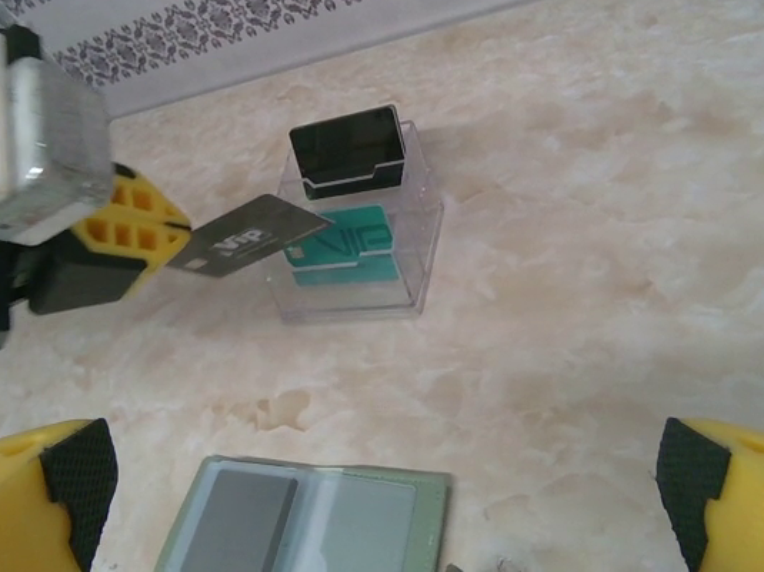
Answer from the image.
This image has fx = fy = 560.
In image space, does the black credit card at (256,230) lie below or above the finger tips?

above

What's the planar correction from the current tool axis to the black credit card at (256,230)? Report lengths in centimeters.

left: 6.2cm, then down: 4.4cm

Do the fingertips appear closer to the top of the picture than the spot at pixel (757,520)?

yes

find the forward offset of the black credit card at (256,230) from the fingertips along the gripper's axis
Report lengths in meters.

0.180m

